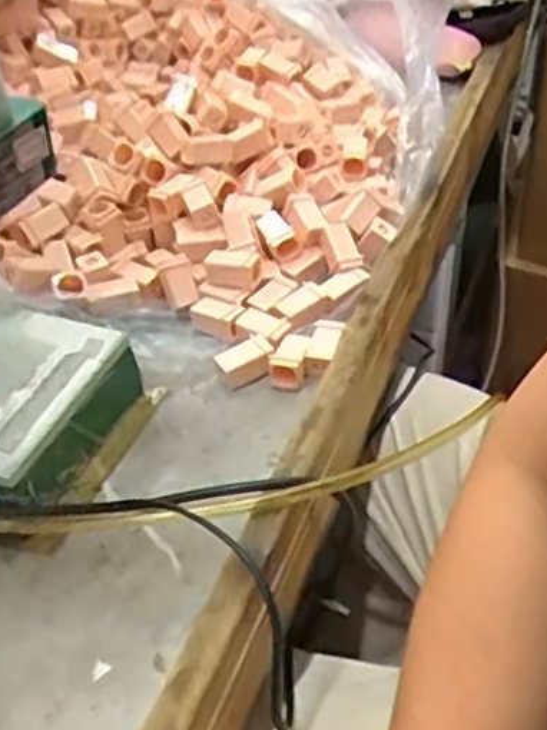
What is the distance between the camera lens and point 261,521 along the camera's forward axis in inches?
16.34

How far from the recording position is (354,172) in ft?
2.043

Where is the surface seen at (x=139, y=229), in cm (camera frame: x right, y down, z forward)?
(-9.6, -9.7, 61.4)

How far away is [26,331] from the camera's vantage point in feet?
1.645

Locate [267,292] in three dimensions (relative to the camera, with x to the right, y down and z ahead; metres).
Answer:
(-0.004, -0.048, 0.567)

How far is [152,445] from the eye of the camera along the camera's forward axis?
49.8 cm

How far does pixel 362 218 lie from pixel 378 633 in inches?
13.36

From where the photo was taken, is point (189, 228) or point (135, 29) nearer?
point (189, 228)

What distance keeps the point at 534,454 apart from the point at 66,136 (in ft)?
1.428

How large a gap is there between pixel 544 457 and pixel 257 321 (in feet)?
0.827

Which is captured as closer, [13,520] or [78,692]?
[78,692]

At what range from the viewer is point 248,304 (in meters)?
0.558

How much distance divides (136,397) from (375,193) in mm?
226

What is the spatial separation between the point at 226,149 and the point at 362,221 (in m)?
0.120

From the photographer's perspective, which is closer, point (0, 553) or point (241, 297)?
point (0, 553)

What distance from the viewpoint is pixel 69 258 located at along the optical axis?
57.6cm

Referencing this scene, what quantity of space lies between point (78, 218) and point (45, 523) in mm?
260

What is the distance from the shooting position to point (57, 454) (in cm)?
46.2

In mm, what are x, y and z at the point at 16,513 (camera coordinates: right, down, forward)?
(-131, 76, 432)

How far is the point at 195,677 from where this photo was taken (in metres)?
0.355

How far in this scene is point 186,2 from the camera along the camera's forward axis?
2.639ft

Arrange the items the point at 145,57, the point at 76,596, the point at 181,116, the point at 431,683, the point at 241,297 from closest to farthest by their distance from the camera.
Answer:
the point at 431,683
the point at 76,596
the point at 241,297
the point at 181,116
the point at 145,57

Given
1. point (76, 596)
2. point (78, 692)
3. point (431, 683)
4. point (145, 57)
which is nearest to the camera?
point (431, 683)
